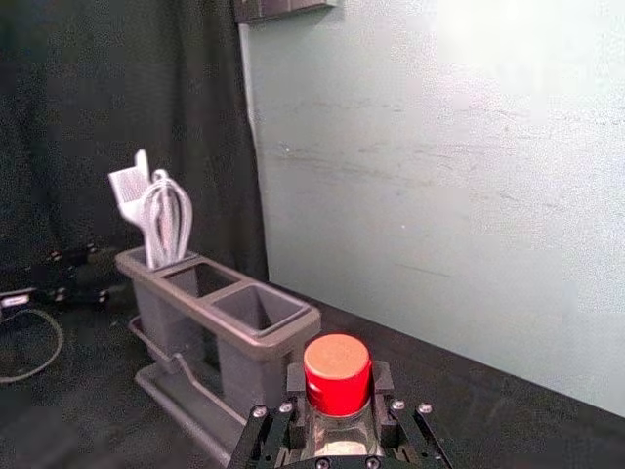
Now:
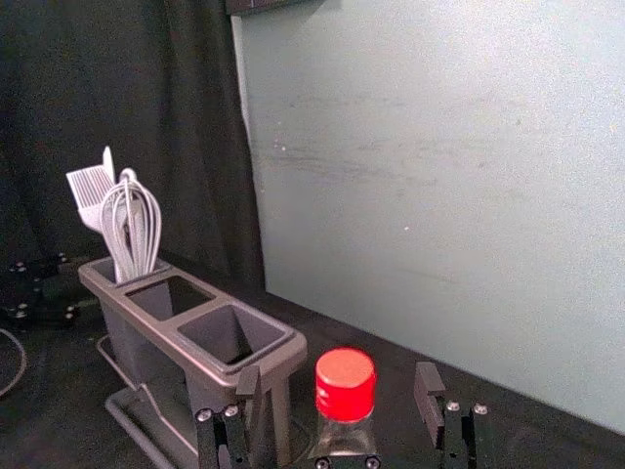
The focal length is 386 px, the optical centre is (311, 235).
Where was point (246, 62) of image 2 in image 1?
[253, 66]
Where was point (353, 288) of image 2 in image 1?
[351, 282]
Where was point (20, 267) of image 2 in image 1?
[56, 256]
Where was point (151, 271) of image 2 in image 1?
[182, 258]
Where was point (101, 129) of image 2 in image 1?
[115, 129]
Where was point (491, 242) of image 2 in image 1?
[481, 239]
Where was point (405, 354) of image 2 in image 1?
[401, 338]
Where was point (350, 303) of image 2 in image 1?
[348, 296]
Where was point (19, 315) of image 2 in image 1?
[58, 298]
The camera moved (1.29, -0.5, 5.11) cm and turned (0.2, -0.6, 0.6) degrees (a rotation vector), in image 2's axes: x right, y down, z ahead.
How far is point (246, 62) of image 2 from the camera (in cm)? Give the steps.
Match in image 1: (253, 66)
Lens distortion: small
Without the rotation = (253, 66) rotated by (-0.2, 0.6, -0.6) degrees = (255, 68)
Parallax in x = 255 - 246 = 9 px, too small to triangulate
Depth by eye: about 91.1 cm
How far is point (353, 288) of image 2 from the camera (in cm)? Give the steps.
Match in image 1: (351, 282)
Lens distortion: small
Without the rotation = (351, 282) rotated by (-0.2, 0.6, -0.6) degrees = (356, 283)
Parallax in y = 283 - 288 = -5 px, too small to triangulate
Depth by eye: about 91.0 cm
